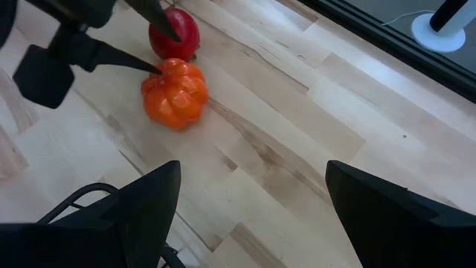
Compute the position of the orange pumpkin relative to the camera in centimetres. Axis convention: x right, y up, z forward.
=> (-6.8, 4.5, 26.6)
